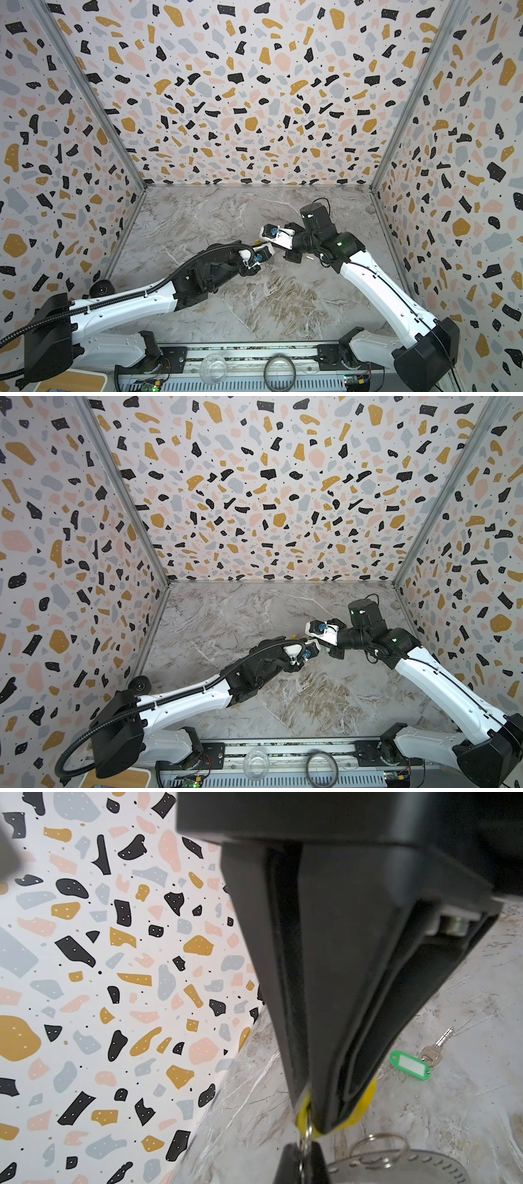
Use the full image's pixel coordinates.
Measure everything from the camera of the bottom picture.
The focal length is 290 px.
Is it point (494, 992) or point (499, 1161) that's farther from the camera? -> point (494, 992)
Distance between point (41, 1044) and the green-tagged key seen at (411, 1067) please
Round it. -> 55 centimeters
Quick one: depth of the green-tagged key seen at (411, 1067)? Round it. -> 32 centimeters
